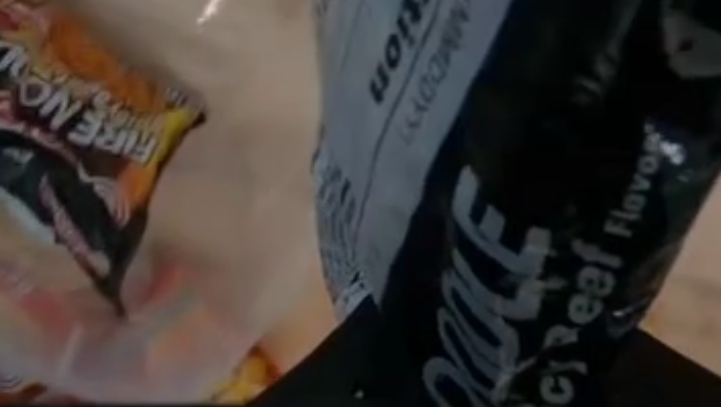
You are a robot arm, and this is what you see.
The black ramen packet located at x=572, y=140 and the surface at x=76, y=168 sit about 0.341 metres from each other.
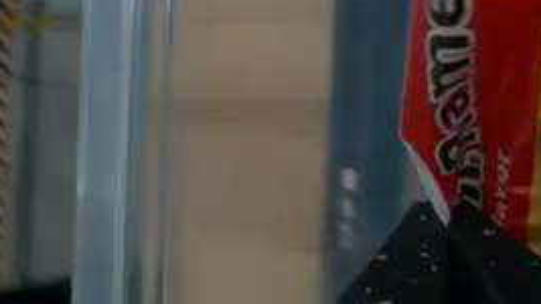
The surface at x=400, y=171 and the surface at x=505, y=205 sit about 0.130 metres from each other.
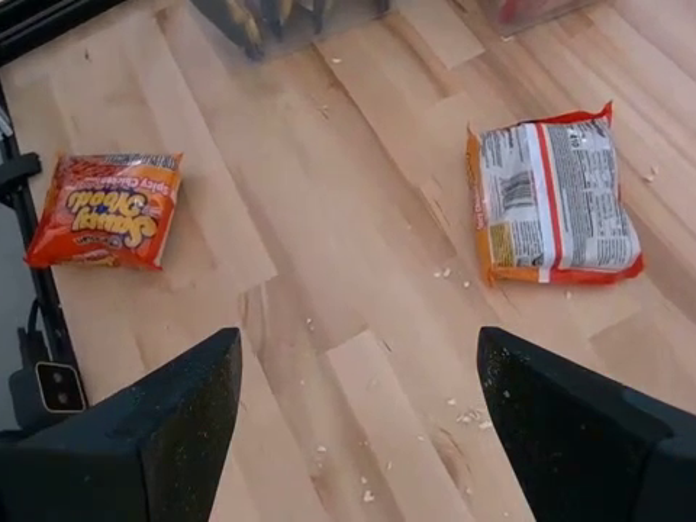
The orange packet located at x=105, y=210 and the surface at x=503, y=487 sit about 0.384 metres from each other.
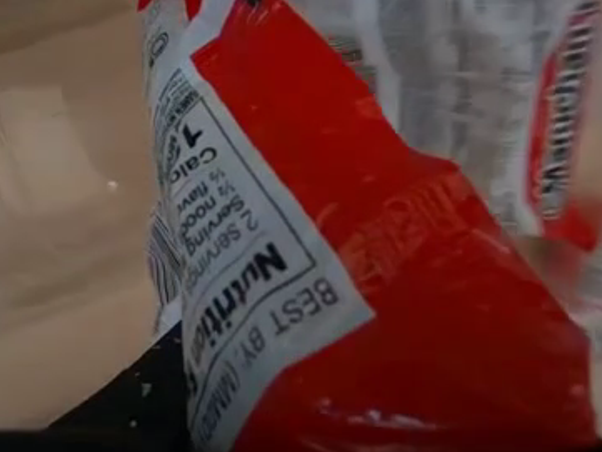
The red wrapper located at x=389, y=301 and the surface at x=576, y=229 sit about 0.308 metres from each other.
